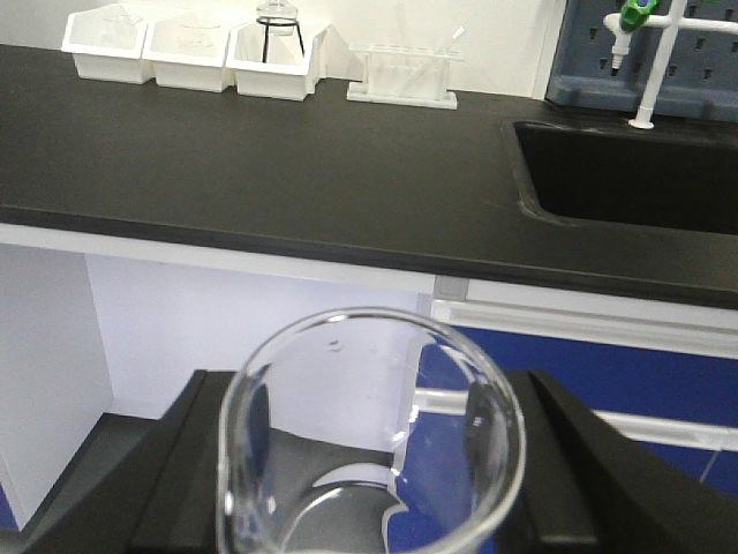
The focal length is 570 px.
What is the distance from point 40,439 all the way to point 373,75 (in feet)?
3.091

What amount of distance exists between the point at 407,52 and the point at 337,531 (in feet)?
3.507

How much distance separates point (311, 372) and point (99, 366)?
130.5 cm

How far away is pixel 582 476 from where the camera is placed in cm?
9.0

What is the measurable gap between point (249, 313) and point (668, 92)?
37.34 inches

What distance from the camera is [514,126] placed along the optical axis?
1074 millimetres

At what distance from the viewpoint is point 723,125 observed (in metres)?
1.130

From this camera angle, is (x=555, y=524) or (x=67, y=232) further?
(x=67, y=232)

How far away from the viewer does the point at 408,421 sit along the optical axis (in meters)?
0.127

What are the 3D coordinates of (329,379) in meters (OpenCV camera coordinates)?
(-0.008, 0.025, 0.120)

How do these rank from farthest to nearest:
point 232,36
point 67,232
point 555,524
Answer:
point 232,36, point 67,232, point 555,524

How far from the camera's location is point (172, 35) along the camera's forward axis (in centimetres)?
112.7

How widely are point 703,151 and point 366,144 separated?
2.079 feet

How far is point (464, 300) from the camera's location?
2.223ft

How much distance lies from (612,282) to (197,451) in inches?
23.81

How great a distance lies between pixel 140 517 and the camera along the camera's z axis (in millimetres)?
77

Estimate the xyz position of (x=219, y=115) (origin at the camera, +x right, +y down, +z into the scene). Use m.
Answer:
(-0.252, -0.245, 0.991)

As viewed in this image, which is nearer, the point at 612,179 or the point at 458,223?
the point at 458,223

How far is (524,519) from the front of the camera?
8.4 cm

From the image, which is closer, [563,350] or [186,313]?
[563,350]

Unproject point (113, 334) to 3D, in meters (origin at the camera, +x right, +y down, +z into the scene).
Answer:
(-0.544, 0.165, 1.246)

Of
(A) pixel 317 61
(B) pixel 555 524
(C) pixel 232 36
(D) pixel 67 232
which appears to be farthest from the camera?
(A) pixel 317 61

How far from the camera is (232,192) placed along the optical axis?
2.408 ft
